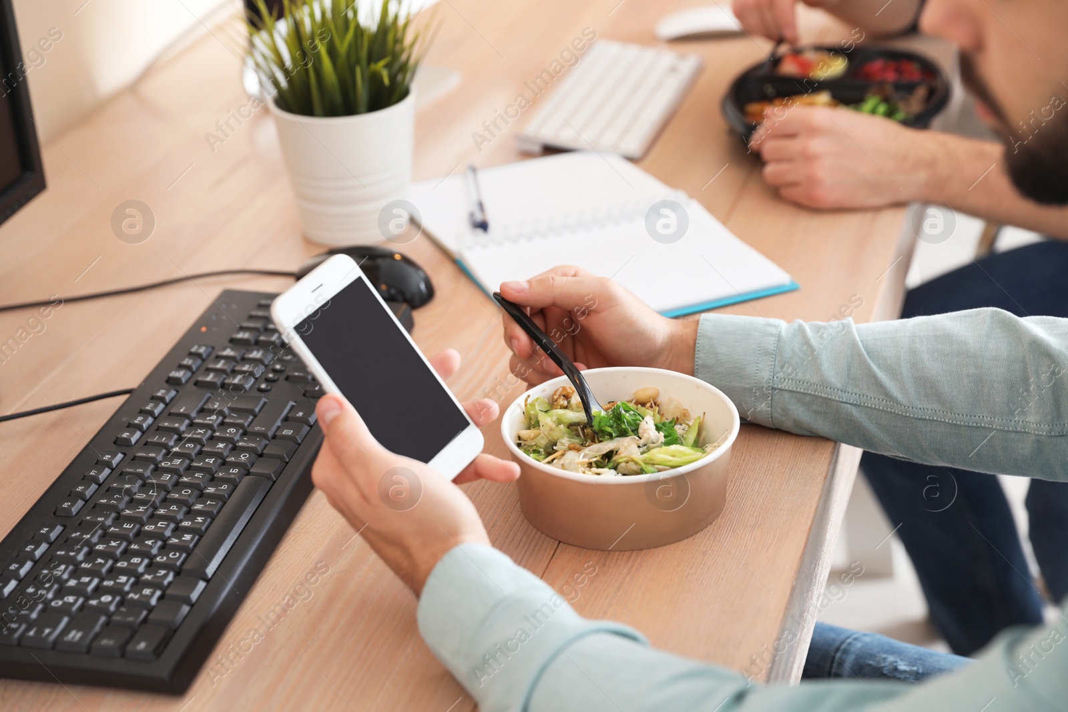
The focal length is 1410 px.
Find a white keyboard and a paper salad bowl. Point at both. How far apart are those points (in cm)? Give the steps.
White keyboard: at (613, 99), depth ~ 133.7 cm
Paper salad bowl: at (633, 493), depth ~ 76.9 cm
Difference in the image plane ~ 32.0 cm
Depth difference = 133.7 - 76.9 = 56.8 cm
Distance = sqrt(difference in the image plane**2 + depth difference**2) = sqrt(32.0**2 + 56.8**2) = 65.2 cm
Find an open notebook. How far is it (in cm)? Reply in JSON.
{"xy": [592, 231], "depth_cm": 111.5}
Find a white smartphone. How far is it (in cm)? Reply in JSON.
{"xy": [375, 366], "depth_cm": 80.9}
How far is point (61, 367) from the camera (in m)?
0.978
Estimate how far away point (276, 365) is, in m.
0.909
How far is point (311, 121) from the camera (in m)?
1.057
